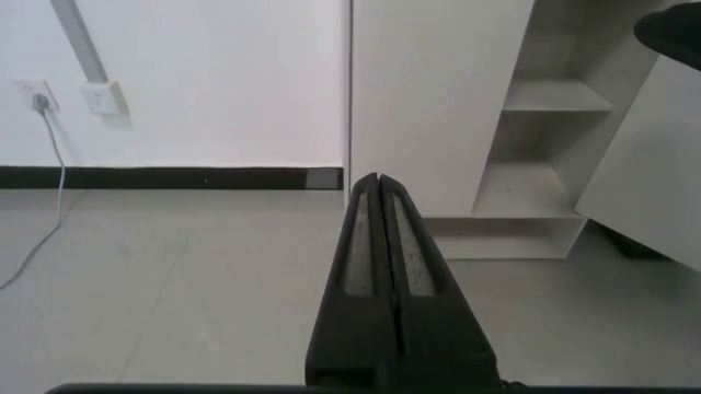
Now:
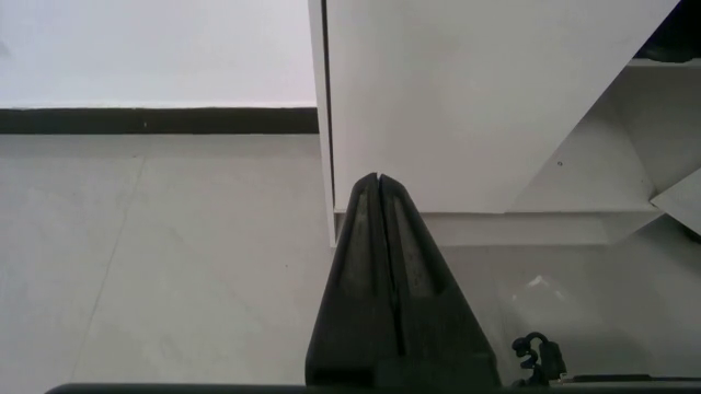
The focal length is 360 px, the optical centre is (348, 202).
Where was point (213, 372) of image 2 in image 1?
[252, 343]
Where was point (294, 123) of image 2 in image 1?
[320, 180]
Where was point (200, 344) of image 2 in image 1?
[243, 324]
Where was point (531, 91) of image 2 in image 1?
[463, 115]
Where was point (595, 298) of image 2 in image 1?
[555, 295]
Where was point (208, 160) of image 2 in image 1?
[251, 204]
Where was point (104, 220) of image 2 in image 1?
[171, 242]
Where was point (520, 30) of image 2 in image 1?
[448, 78]
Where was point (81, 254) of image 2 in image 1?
[152, 264]
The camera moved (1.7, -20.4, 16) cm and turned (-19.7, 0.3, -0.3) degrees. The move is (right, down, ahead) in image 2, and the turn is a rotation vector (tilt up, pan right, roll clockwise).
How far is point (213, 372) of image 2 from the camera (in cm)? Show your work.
Match in image 1: (252, 343)
Lens distortion: small
Corrected for the turn = (252, 343) rotated by (19.7, -0.3, 0.3) degrees = (256, 212)
Shift in y = 212 − 372 = -160 px
Pixels from centre = 212 − 202 = 10 px
Depth = (focal length × move down − pixels from centre × move ahead) / shift = (360 × (-20.4) − 10 × 16) / (-160) = (-7344 − 160) / (-160) = -7504 / (-160) = 46.9 cm
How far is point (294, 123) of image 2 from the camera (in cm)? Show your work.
Match in image 1: (320, 180)
Lens distortion: small
Corrected for the turn = (320, 180) rotated by (19.7, -0.3, 0.3) degrees = (316, 48)
Shift in y = 48 − 123 = -75 px
Pixels from centre = 48 − 202 = -154 px
Depth = (focal length × move down − pixels from centre × move ahead) / shift = (360 × (-20.4) − (-154) × 16) / (-75) = (-7344 − (-2464)) / (-75) = -4880 / (-75) = 65.1 cm
